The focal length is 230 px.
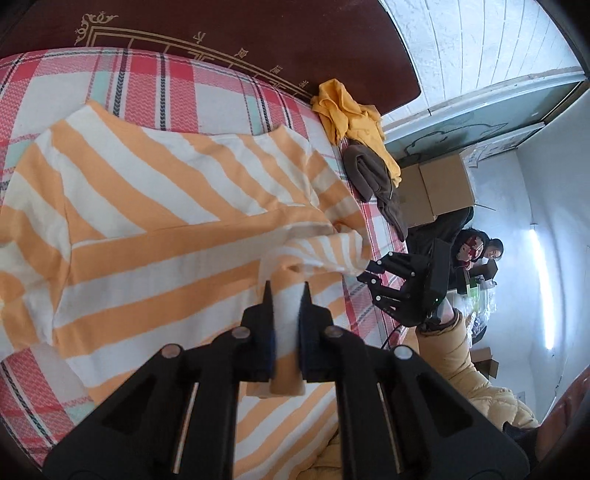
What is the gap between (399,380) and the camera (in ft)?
0.18

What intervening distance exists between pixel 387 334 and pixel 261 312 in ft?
1.50

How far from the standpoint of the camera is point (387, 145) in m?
0.92

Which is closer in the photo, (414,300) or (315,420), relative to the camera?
(315,420)

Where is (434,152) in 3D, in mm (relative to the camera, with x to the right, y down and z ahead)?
(914, -495, 1113)

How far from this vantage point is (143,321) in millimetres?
134

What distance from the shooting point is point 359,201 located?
0.46 meters

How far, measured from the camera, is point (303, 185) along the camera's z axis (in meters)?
0.31

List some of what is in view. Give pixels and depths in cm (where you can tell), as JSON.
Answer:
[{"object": "orange-and-white striped shirt", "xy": [155, 206], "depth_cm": 16.0}, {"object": "puffy tan jacket", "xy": [460, 354]}, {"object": "bed", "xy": [155, 77], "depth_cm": 17.3}]

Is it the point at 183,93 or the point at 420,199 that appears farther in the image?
the point at 420,199

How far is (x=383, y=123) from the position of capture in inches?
27.96

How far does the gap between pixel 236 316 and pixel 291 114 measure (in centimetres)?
31.1

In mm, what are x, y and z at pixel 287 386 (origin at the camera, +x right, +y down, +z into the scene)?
(0, 58, 71)

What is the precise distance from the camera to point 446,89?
1.556ft

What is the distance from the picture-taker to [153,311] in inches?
5.60

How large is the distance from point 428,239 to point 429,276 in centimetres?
184.2

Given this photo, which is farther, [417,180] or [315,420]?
[417,180]

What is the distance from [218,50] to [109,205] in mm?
256
